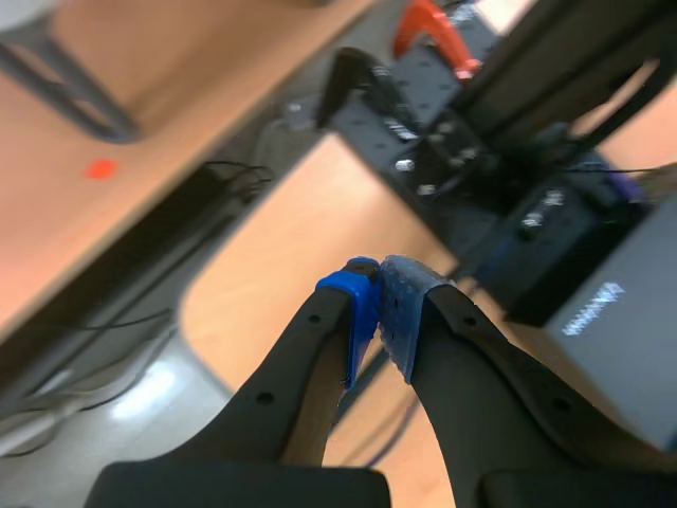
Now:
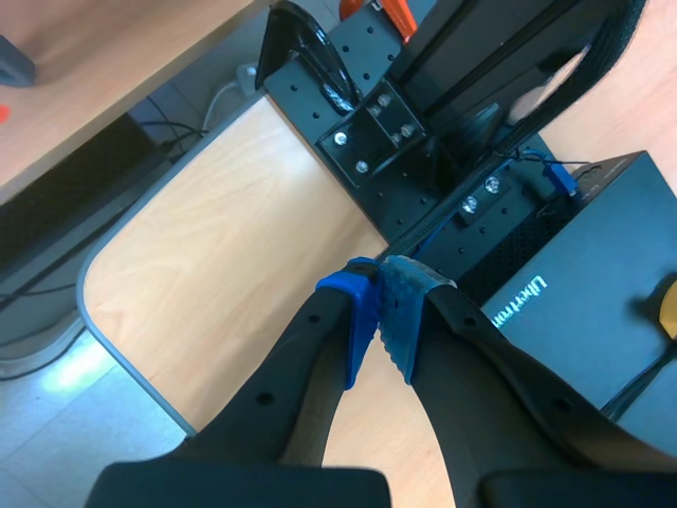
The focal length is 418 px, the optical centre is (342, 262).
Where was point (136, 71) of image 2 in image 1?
[219, 120]
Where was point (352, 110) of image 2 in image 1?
[416, 138]
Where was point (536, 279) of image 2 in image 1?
[604, 286]
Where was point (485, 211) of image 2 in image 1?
[548, 223]
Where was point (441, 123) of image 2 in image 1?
[504, 143]
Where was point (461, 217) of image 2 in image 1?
[525, 231]
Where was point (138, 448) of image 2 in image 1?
hidden
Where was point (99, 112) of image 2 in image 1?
[189, 158]
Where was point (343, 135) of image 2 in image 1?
[407, 162]
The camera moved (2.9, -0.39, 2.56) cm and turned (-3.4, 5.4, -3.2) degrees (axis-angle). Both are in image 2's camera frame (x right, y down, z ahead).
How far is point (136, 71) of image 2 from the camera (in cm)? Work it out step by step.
In image 1: (219, 120)
Lens distortion: small
Corrected for the turn = (219, 120) rotated by (3.4, -5.4, 3.2) degrees = (181, 78)
Parallax in x = 181 - 136 = 45 px
Pixels from centre = 181 - 342 = -161 px
Depth = (focal length × move right - pixels from centre × move ahead) / parallax = (418 × 2.9 - (-161) × 2.56) / 45 = (1212.2 - (-412.16)) / 45 = 1624.36 / 45 = 36.1 cm
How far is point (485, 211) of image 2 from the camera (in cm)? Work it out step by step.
In image 1: (548, 223)
Lens distortion: small
Corrected for the turn = (548, 223) rotated by (3.4, -5.4, 3.2) degrees = (505, 210)
Parallax in x = 505 - 485 = 20 px
Pixels from centre = 505 - 342 = 163 px
Depth = (focal length × move right - pixels from centre × move ahead) / parallax = (418 × 2.9 - 163 × 2.56) / 20 = (1212.2 - 417.28) / 20 = 794.92 / 20 = 39.7 cm
